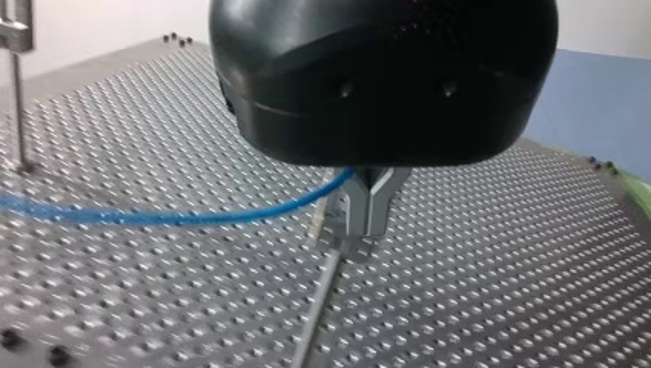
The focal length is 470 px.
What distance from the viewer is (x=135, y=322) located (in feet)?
0.947

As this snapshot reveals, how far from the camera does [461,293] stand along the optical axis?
396 mm

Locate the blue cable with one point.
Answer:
(192, 216)

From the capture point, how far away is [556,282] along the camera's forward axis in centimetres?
44.7

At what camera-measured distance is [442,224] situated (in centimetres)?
49.2

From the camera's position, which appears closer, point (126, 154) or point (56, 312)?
point (56, 312)

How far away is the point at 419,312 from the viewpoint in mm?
362

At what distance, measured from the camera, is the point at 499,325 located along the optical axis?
372mm

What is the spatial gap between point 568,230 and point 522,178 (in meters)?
0.129

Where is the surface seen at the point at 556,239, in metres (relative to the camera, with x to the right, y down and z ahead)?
(0.255, 0.051, 0.526)

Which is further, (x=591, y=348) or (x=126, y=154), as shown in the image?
(x=126, y=154)

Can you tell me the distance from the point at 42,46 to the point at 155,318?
1484mm

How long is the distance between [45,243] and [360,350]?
232 millimetres

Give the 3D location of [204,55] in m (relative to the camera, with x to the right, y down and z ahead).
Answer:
(-0.211, -0.235, 0.793)

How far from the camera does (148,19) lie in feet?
4.335

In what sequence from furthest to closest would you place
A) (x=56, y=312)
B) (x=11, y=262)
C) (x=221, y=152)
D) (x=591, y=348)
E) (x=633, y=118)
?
(x=633, y=118) > (x=221, y=152) > (x=591, y=348) > (x=11, y=262) > (x=56, y=312)

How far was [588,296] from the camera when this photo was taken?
43.9cm

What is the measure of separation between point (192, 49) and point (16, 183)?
494mm
